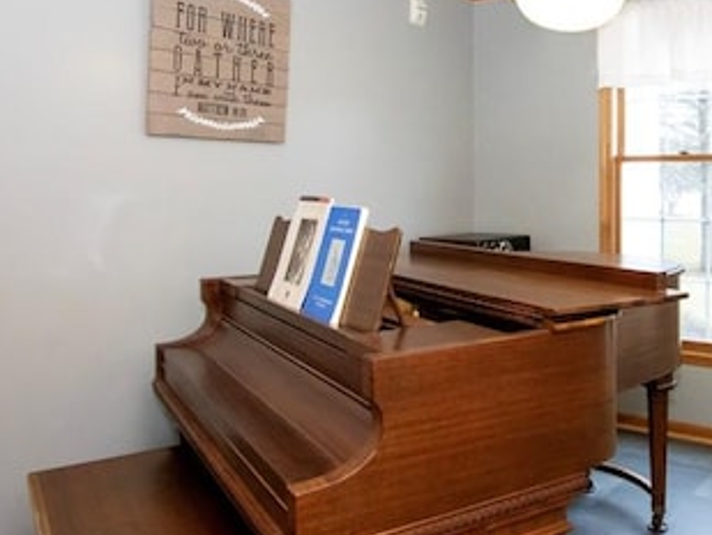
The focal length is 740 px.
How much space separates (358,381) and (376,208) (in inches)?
88.7

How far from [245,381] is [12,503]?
3.52ft

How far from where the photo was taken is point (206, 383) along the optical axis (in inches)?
88.3

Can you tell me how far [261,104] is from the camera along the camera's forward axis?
10.3 ft

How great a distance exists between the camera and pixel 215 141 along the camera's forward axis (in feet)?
10.0

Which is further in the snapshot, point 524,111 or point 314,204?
point 524,111

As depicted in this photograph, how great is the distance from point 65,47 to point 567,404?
2.03 meters

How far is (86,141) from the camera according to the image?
8.87 ft

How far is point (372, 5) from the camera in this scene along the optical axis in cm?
362

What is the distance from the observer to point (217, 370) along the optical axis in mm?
2304

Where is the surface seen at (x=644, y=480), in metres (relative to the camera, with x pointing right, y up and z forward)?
(1.17, -0.87, 2.90)

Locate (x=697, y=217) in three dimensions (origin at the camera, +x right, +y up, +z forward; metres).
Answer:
(1.74, 0.25, 3.55)

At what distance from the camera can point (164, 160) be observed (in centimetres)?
291

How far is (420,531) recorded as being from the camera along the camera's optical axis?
4.78 ft

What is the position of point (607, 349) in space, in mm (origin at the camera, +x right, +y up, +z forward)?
(581, -191, 1655)

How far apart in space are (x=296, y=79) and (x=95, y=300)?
4.07 ft

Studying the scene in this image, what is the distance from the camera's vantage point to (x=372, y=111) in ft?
12.0

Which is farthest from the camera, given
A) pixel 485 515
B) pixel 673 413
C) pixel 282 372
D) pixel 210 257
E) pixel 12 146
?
pixel 673 413

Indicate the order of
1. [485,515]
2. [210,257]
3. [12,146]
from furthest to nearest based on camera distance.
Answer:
[210,257] → [12,146] → [485,515]

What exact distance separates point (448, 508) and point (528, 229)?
112 inches

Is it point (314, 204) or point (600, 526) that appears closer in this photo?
point (314, 204)

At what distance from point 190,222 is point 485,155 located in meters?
1.94

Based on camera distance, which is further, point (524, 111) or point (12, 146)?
point (524, 111)
